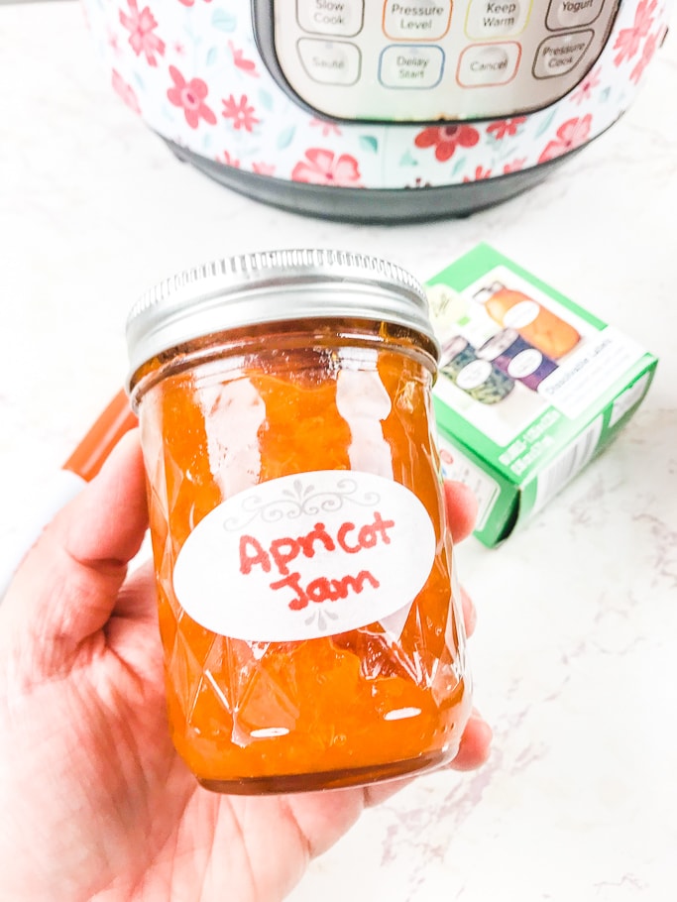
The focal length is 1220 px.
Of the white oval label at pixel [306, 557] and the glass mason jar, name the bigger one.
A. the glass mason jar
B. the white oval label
A. the glass mason jar
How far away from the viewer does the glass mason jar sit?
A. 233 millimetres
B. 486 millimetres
A. 233 millimetres
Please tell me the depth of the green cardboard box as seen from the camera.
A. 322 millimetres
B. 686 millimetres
A. 322 millimetres
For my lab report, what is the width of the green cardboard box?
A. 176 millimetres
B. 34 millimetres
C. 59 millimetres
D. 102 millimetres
C. 59 millimetres
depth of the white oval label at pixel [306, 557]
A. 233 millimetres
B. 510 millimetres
A. 233 millimetres
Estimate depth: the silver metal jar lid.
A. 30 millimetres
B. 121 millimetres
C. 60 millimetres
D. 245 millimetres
D. 245 millimetres
